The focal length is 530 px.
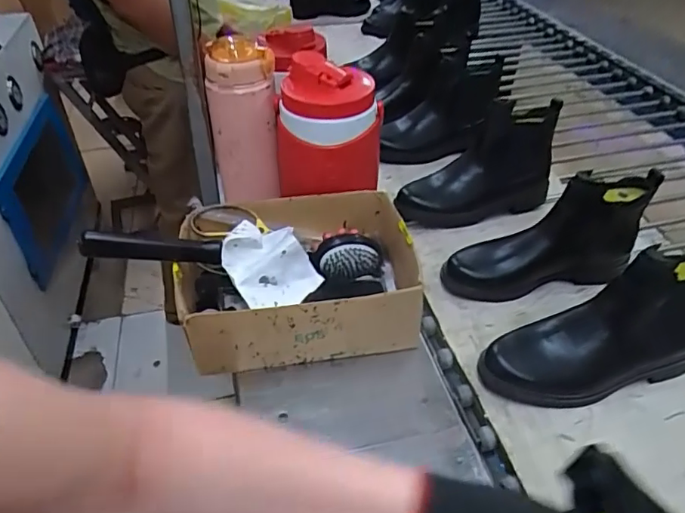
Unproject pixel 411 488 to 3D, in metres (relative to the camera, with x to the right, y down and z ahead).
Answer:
(0.042, 0.141, 0.322)

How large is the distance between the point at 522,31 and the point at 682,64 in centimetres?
43.2

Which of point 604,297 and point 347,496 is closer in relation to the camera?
point 347,496

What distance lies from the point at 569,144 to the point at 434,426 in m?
0.712

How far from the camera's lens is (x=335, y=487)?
321 mm

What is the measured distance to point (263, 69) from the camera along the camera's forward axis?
68.7 cm

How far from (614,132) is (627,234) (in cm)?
49.5

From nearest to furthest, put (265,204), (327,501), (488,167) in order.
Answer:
1. (327,501)
2. (265,204)
3. (488,167)

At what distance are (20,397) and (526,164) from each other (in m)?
0.802

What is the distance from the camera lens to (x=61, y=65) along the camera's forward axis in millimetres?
1556

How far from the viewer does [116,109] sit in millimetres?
1882

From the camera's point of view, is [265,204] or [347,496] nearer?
[347,496]

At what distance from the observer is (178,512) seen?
0.317 m

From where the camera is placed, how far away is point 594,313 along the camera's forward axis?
1.976ft

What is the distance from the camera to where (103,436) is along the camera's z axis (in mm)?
289

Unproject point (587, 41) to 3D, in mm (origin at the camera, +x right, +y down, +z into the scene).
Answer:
(667, -588, 1459)

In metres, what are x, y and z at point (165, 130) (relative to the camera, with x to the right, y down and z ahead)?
(-0.368, -0.262, 1.095)

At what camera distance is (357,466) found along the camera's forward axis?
1.066 feet

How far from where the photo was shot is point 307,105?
661mm

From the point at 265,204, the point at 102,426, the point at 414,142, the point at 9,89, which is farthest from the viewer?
the point at 9,89

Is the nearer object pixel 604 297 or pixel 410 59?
pixel 604 297

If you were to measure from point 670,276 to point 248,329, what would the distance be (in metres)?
0.446

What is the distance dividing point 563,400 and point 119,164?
1983mm
